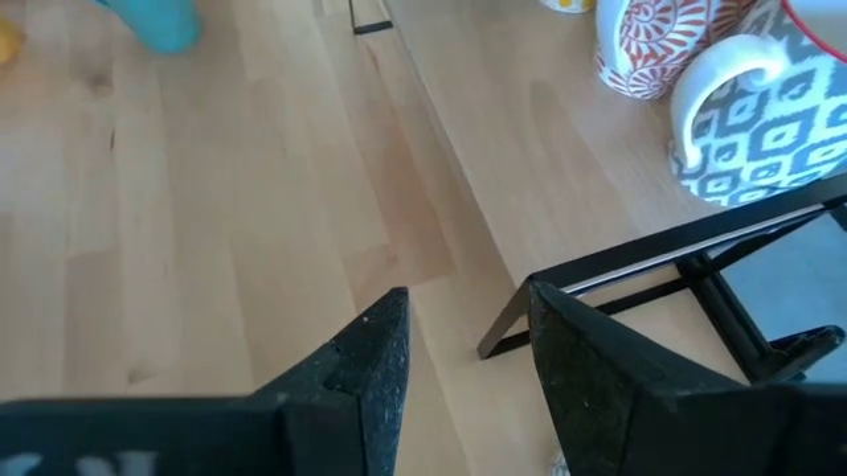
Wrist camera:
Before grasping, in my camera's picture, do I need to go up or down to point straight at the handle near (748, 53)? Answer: up
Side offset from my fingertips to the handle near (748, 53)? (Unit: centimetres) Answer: right: 12.2 centimetres
